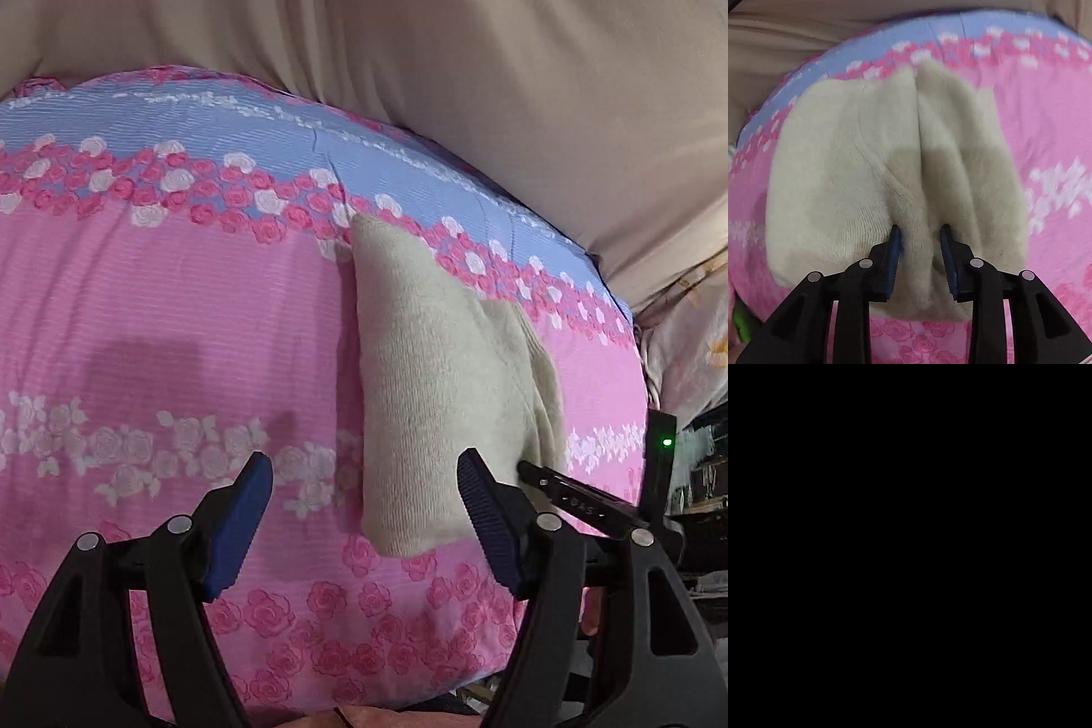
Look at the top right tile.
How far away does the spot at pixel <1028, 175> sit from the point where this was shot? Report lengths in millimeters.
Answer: approximately 141 millimeters
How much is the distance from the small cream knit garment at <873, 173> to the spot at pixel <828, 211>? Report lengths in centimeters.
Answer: approximately 5.4 centimeters
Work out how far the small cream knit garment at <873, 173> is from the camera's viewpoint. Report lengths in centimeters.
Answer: approximately 14.0 centimeters
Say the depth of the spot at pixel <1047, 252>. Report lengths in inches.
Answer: approximately 4.6 inches
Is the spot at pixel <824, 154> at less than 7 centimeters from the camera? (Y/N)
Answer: N
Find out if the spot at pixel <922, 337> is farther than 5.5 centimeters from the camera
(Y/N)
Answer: Y
